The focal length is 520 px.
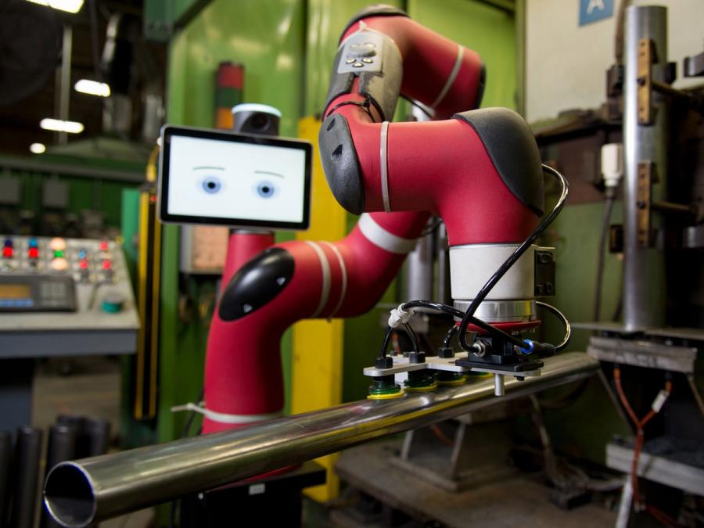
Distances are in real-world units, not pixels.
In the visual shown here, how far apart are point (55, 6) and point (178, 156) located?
2008 millimetres

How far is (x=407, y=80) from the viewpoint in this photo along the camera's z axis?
2.92 feet

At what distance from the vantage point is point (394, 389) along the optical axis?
2.04ft

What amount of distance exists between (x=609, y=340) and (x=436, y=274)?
641 mm

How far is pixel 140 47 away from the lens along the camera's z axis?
130 inches

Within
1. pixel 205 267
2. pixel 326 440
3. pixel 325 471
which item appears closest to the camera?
pixel 326 440

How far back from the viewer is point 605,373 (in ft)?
4.52

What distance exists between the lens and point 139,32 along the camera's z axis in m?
3.43

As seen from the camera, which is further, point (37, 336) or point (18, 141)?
point (18, 141)

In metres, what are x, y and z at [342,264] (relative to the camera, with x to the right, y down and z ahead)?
(-0.02, 0.00, 1.06)

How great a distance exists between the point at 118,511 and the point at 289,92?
2200 mm

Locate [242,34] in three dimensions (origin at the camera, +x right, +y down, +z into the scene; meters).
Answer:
(-0.48, -1.00, 2.27)

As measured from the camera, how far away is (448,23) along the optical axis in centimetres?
252

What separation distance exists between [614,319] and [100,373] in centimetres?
528

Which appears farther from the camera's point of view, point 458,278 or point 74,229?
point 74,229

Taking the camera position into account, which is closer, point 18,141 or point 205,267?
point 205,267

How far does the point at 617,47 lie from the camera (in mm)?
1437

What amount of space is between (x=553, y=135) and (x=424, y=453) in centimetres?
124

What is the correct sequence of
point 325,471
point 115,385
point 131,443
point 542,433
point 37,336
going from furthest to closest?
point 115,385 → point 131,443 → point 542,433 → point 37,336 → point 325,471

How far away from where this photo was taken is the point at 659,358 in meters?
1.19

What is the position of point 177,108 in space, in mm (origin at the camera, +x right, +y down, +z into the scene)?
(-691, -616, 2057)

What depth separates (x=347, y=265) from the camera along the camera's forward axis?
106cm

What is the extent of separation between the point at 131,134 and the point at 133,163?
132 inches
